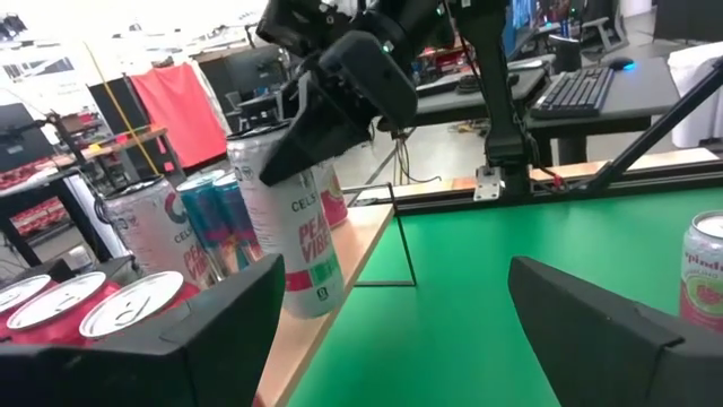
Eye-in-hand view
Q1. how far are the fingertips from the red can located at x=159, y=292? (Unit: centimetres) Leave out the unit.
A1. 16.2

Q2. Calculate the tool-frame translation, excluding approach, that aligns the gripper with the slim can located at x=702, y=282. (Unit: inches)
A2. right by 12.5 / down by 5.3

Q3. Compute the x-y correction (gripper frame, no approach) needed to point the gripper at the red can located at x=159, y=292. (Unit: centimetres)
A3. left by 12.7 / down by 6.0

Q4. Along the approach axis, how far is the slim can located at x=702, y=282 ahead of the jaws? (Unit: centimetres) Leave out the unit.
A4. 21.2

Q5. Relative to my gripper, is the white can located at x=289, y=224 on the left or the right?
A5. left

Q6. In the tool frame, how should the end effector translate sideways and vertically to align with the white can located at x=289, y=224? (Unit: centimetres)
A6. left by 6.8 / down by 5.2

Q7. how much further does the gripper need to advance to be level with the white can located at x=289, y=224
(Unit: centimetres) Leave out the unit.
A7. 16.0

